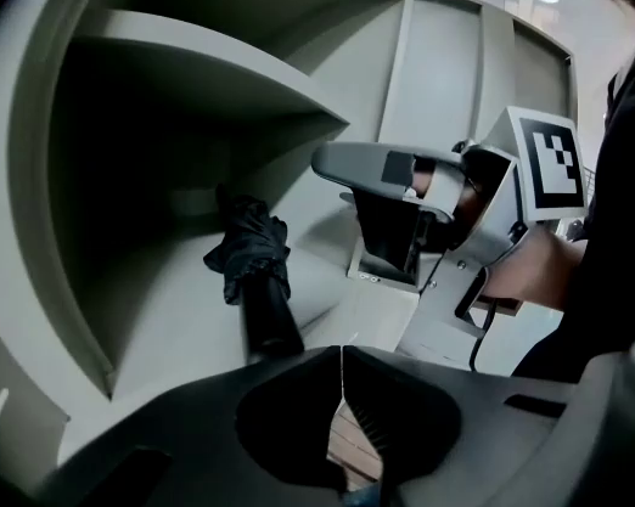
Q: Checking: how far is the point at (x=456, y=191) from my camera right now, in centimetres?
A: ~8.3 centimetres
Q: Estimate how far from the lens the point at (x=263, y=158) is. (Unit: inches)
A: ~13.0 inches
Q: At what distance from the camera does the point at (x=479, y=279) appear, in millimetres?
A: ~87 millimetres
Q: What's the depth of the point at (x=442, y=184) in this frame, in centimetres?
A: ~8.6 centimetres
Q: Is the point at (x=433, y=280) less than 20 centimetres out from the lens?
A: yes
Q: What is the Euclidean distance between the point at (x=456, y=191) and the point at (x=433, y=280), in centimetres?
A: ~5.9 centimetres
